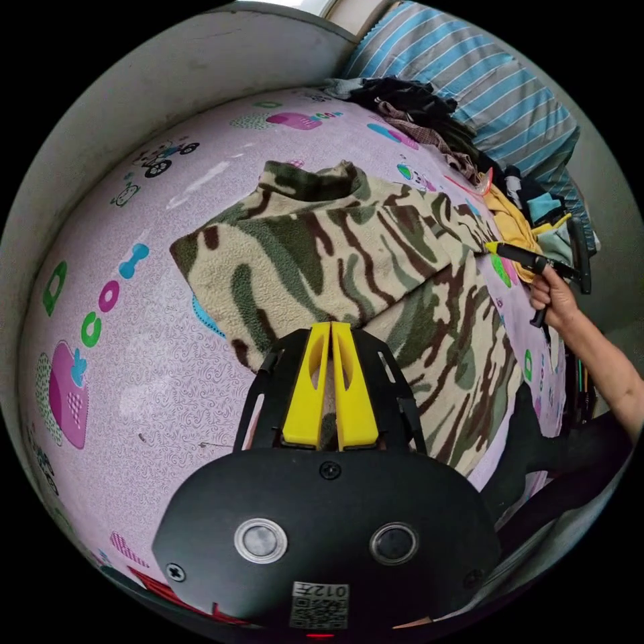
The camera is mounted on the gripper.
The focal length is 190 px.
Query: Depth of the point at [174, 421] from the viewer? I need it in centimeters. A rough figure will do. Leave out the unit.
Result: 17
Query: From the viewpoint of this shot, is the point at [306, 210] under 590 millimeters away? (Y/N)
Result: Y.
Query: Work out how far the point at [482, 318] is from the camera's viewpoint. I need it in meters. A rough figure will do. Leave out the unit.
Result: 0.36
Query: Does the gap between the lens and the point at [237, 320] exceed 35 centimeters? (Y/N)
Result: N.
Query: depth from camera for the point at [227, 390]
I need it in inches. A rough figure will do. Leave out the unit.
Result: 8
